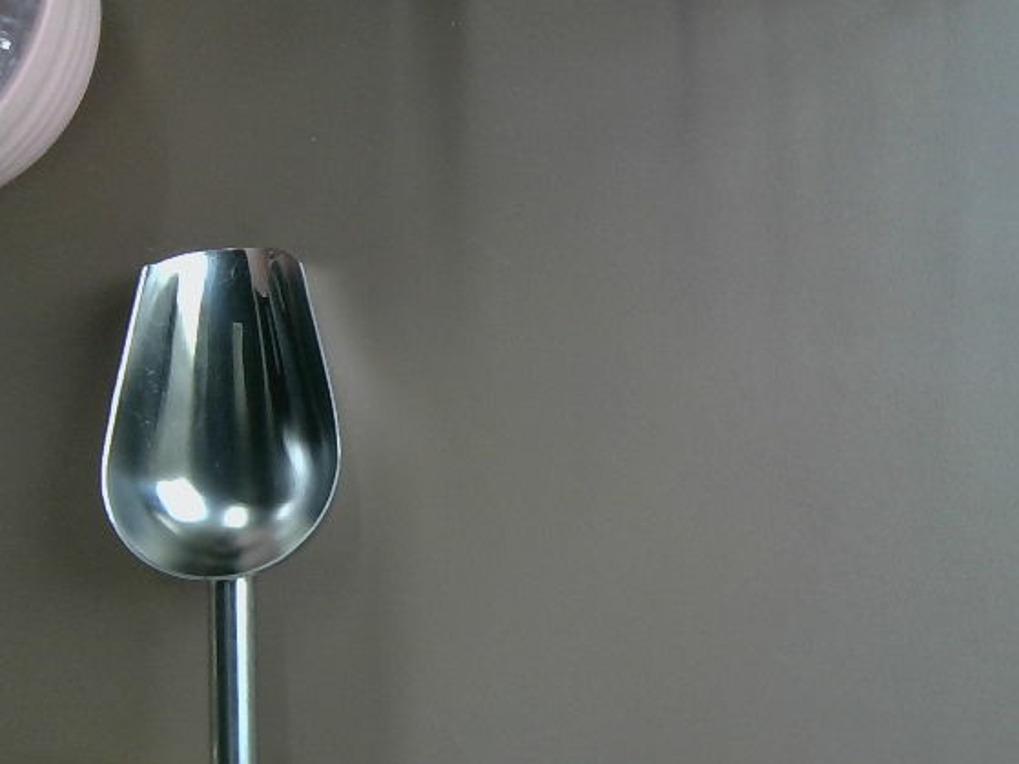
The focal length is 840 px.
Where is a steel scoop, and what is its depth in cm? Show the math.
Location: (221, 423)
Edge pixels: (104, 504), (300, 544)
Span in pixels = sqrt((300 - 104)**2 + (544 - 504)**2) = 200 px
Real span ~ 8.1 cm
Depth = focal length * real span / span in pixels = 840 * 8.1 / 200 = 34.0 cm
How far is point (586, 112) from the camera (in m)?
0.395
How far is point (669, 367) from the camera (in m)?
0.400
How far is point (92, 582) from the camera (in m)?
0.388
